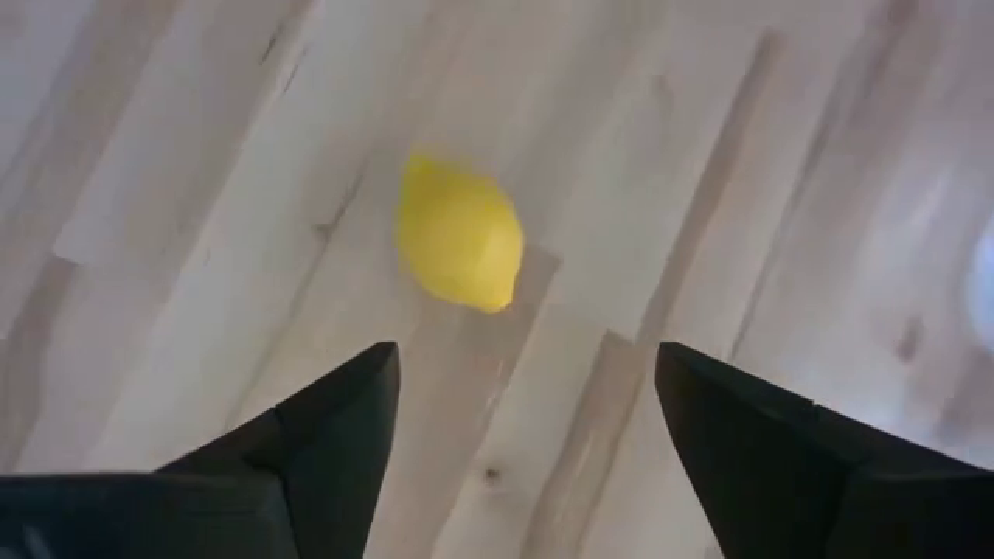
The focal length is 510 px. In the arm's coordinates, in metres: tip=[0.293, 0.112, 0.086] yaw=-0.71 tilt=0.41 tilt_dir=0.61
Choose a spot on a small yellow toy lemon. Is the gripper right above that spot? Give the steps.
Small yellow toy lemon: pixel (458, 232)
Spot straight below the gripper: (493, 334)
Gap right in the picture ≈ -0.015 m
Gap up in the picture ≈ 0.037 m
Picture right, in the arm's axes = (cos(yaw), sin(yaw)) = (cos(-0.71), sin(-0.71)) = (0.758, -0.652)
Picture up, in the arm's axes = (-sin(yaw), cos(yaw)) = (0.652, 0.758)
Move = gap right × picture right + gap up × picture up = -0.015 × (0.758, -0.652) + 0.037 × (0.652, 0.758) = (0.013, 0.038) m
Goal = tip + move = (0.293, 0.112) + (0.013, 0.038) = (0.306, 0.150) m
Distance to move = √(0.013² + 0.038²) = 0.040 m
Lined up (within 0.02 m)? 0.040 ≥ 0.02, so no
